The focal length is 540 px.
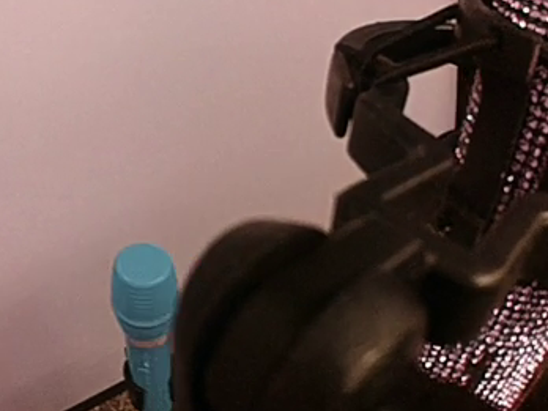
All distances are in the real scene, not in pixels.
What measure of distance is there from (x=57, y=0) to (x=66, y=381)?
1.432ft

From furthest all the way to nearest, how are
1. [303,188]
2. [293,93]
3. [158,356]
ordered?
[303,188]
[293,93]
[158,356]

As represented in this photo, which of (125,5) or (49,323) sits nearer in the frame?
(125,5)

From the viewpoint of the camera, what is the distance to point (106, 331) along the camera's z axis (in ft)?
2.043

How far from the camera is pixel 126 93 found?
1.795ft

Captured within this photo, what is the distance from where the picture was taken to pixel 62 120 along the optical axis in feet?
1.671

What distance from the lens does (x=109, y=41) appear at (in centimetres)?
51.4

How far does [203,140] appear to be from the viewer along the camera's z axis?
634mm

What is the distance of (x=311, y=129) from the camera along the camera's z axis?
0.744 meters

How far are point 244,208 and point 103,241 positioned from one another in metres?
0.201

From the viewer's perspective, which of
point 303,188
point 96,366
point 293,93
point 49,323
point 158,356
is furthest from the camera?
point 303,188

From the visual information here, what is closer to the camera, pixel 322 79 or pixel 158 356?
pixel 158 356

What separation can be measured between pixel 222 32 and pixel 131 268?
0.372 m

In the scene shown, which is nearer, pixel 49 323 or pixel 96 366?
pixel 49 323

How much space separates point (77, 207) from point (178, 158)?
13.2 centimetres

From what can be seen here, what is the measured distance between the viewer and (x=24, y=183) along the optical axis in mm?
503

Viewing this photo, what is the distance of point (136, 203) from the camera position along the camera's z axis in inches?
23.58

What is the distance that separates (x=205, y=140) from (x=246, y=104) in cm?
7.1

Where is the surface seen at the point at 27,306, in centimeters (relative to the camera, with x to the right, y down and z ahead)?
(-26.8, 11.4, 54.5)

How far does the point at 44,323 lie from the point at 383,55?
1.799 feet

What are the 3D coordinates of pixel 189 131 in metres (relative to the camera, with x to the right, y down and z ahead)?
(-0.097, -0.085, 0.615)

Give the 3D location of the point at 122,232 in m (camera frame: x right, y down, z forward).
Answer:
(-0.172, 0.032, 0.598)

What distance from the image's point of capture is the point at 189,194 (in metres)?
0.643
